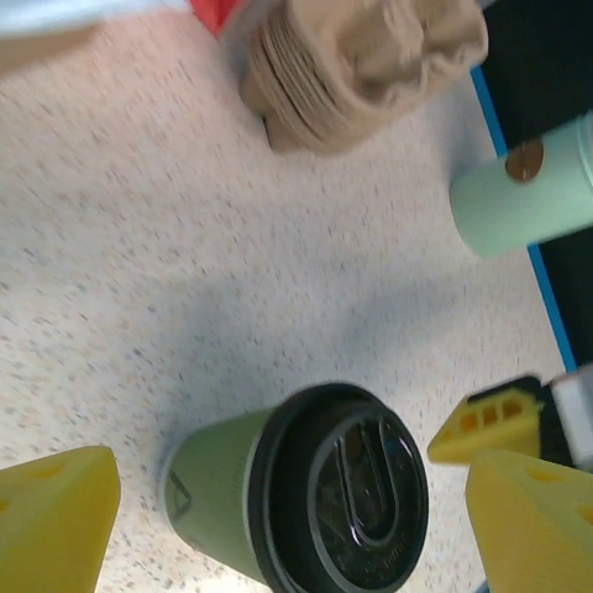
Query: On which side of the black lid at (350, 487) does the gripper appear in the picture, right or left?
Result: Left.
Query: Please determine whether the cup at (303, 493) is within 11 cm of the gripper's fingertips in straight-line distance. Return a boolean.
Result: True
